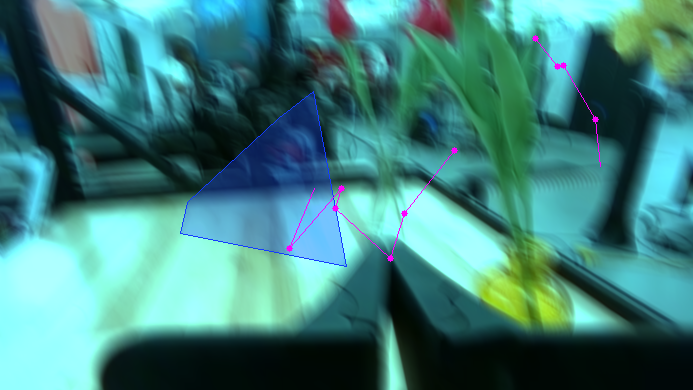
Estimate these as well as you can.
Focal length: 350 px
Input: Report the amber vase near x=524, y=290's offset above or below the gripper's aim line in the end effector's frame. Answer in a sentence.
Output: In the tool frame, the up-or-down offset from the tool line to the amber vase near x=524, y=290 is 8.8 centimeters down.
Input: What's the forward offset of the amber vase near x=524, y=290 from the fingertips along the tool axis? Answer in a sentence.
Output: Measured along the approach axis, the fingertips are short of the amber vase near x=524, y=290 by 10.4 centimeters.
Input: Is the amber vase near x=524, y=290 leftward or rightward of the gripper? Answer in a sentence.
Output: The lateral correction needed for the amber vase near x=524, y=290 is to the right.
